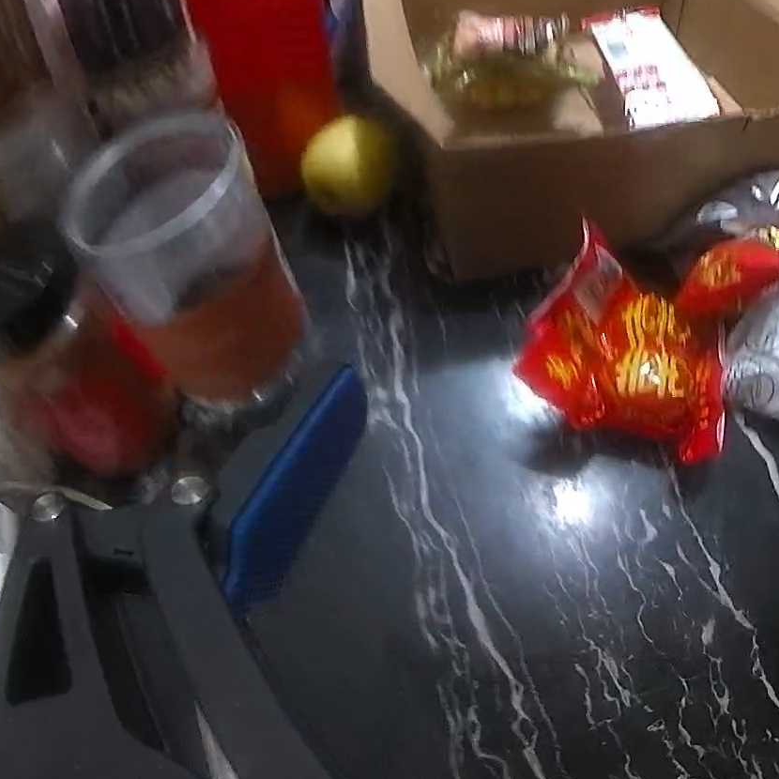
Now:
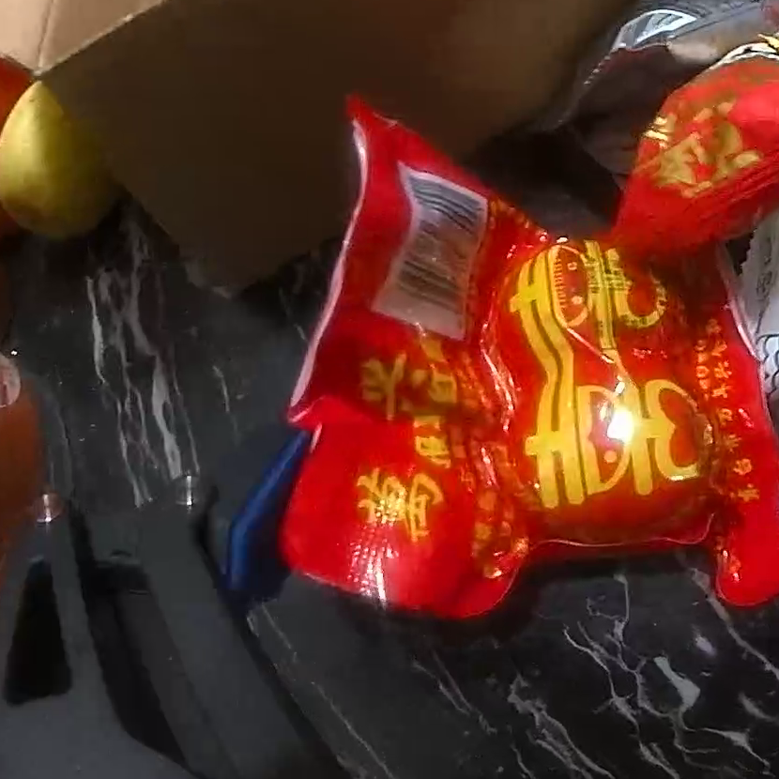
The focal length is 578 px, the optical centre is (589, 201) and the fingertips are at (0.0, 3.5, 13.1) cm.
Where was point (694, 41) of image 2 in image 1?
[734, 223]
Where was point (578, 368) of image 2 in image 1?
[646, 345]
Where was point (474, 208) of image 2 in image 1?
[617, 271]
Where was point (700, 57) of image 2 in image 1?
[735, 231]
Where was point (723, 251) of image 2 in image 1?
[723, 322]
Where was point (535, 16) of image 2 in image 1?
[664, 192]
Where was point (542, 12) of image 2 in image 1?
[668, 191]
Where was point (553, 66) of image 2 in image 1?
[663, 219]
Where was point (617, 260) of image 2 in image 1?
[673, 310]
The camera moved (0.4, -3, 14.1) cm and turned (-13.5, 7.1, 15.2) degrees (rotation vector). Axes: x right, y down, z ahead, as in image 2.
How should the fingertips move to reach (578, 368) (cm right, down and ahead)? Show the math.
In image 1: (646, 345)
Lens distortion: small
With the camera's turn undone = (646, 345) rotated by (13.5, -7.1, -15.2) degrees = (591, 197)
Shift in y = 197 - 368 = -171 px
Pixels from centre = 197 - 201 = -4 px
Depth = (focal length * move down - pixels from centre * move ahead) / shift = (578 * (-3) - (-4) * 14.1) / (-171) = (-1734 - (-56.4)) / (-171) = -1677.6 / (-171) = 9.8 cm
Right of the camera = (x - centre x) * depth / focal length = (578 - 589) * 9.8 / 578 = -0.2 cm
Down from the camera = (y - centre y) * depth / focal length = (368 - 201) * 9.8 / 578 = 2.8 cm
From the fingertips = (right, down, depth) - fingertips = (-0.2, 2.8, 9.8) - (0.0, 3.5, 13.1) = (-0.2, -0.7, -3.3) cm
Would the fingertips close on that exact spot? maybe
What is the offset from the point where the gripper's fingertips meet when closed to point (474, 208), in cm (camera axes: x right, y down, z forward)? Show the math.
In image 1: (617, 271)
Lens distortion: small
With the camera's turn undone = (617, 271) rotated by (13.5, -7.1, -15.2) degrees = (545, 135)
Shift in y = 135 - 208 = -73 px
Pixels from centre = 135 - 201 = -66 px
Depth = (focal length * move down - pixels from centre * move ahead) / shift = (578 * (-3) - (-66) * 14.1) / (-73) = (-1734 - (-930.6)) / (-73) = -803.4 / (-73) = 11.0 cm
Right of the camera = (x - centre x) * depth / focal length = (474 - 589) * 11.0 / 578 = -2.2 cm
Down from the camera = (y - centre y) * depth / focal length = (208 - 201) * 11.0 / 578 = 0.1 cm
From the fingertips = (right, down, depth) - fingertips = (-2.2, 0.1, 11.0) - (0.0, 3.5, 13.1) = (-2.2, -3.4, -2.1) cm
Would the fingertips close on that exact spot? no
